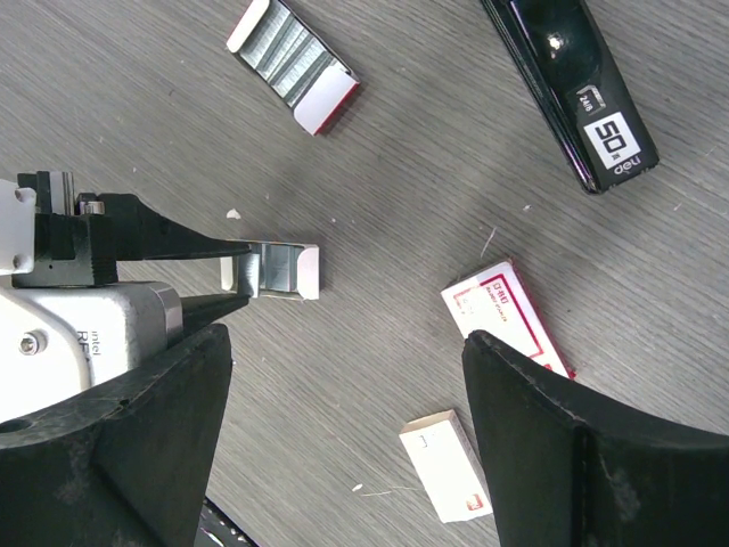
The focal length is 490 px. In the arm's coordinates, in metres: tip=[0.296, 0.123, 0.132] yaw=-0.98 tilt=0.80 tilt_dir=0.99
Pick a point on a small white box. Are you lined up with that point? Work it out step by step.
Small white box: at (444, 462)
Where the gripper would land if lowered vertically: (433, 282)
Error right in the image ≈ 0.012 m
Error up in the image ≈ -0.094 m
Image right, in the arm's axes = (cos(yaw), sin(yaw)) = (cos(-0.98), sin(-0.98)) = (0.557, -0.830)
Image up, in the arm's axes = (-sin(yaw), cos(yaw)) = (0.830, 0.557)
Move = error right × image right + error up × image up = 0.012 × (0.557, -0.830) + (-0.094) × (0.830, 0.557) = (-0.071, -0.062) m
Goal = tip + move = (0.296, 0.123) + (-0.071, -0.062) = (0.225, 0.061) m
Length of the move = √((-0.071)² + (-0.062)²) = 0.094 m
Lined up (within 0.02 m)? 0.094 ≥ 0.02, so no
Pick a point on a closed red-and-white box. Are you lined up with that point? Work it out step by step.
Closed red-and-white box: at (506, 313)
Where the gripper would land if lowered vertically: (433, 282)
Error right in the image ≈ 0.039 m
Error up in the image ≈ -0.010 m
Image right, in the arm's axes = (cos(yaw), sin(yaw)) = (cos(-0.98), sin(-0.98)) = (0.557, -0.830)
Image up, in the arm's axes = (-sin(yaw), cos(yaw)) = (0.830, 0.557)
Move = error right × image right + error up × image up = 0.039 × (0.557, -0.830) + (-0.010) × (0.830, 0.557) = (0.013, -0.038) m
Goal = tip + move = (0.296, 0.123) + (0.013, -0.038) = (0.309, 0.085) m
Length of the move = √(0.013² + (-0.038)²) = 0.040 m
Lined up (within 0.02 m)? 0.040 ≥ 0.02, so no
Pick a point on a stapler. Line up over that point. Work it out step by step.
Stapler: at (571, 84)
Where the gripper would land if lowered vertically: (433, 282)
Error right in the image ≈ 0.060 m
Error up in the image ≈ 0.085 m
Image right, in the arm's axes = (cos(yaw), sin(yaw)) = (cos(-0.98), sin(-0.98)) = (0.557, -0.830)
Image up, in the arm's axes = (-sin(yaw), cos(yaw)) = (0.830, 0.557)
Move = error right × image right + error up × image up = 0.060 × (0.557, -0.830) + 0.085 × (0.830, 0.557) = (0.104, -0.002) m
Goal = tip + move = (0.296, 0.123) + (0.104, -0.002) = (0.400, 0.121) m
Length of the move = √(0.104² + (-0.002)²) = 0.104 m
Lined up to begin with (within 0.02 m)? 0.104 ≥ 0.02, so no
